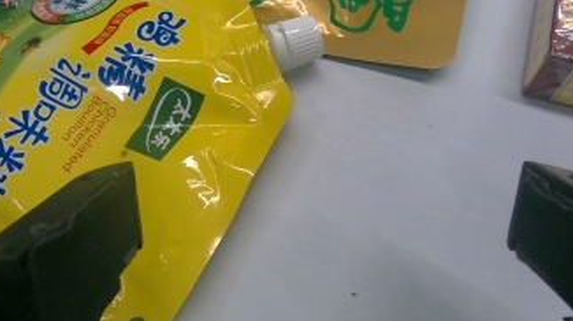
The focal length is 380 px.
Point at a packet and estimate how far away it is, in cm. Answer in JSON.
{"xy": [95, 67], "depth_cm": 15.7}
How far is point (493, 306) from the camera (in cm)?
12.3
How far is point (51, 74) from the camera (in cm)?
15.7
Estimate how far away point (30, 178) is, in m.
0.141
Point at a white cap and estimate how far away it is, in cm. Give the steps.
Position in the image: (296, 37)
Edges: (273, 49), (320, 33)
Span in the image = √((320 - 273)² + (49 - 33)²) = 50 px
True span ≈ 2.2 cm
Depth = focal length · true span / span in the image = 380 · 2.2 / 50 = 16.7 cm
